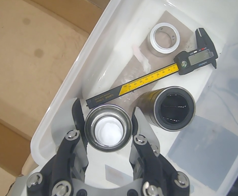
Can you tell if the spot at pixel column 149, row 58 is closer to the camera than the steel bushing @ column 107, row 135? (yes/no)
no
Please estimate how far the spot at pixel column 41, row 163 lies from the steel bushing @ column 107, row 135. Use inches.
About 2.5 inches, straight-line.
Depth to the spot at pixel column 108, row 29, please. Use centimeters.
12.0 centimeters.
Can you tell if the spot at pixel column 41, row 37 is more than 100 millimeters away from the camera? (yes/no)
yes
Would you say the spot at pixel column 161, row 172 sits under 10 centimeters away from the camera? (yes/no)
yes
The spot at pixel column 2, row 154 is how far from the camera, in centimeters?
Estimated at 12.8 centimeters.
